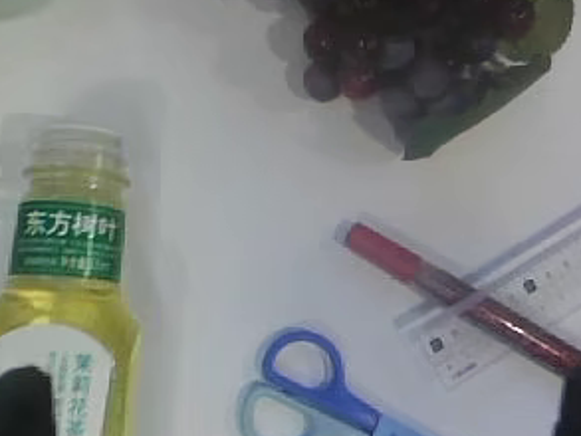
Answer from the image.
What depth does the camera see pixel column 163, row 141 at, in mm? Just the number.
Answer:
420
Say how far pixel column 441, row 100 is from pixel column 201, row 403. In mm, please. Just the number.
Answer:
160
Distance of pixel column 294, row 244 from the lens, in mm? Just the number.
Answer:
423
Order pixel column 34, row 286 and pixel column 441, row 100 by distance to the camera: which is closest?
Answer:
pixel column 34, row 286
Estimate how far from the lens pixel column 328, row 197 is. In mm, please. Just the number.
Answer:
429
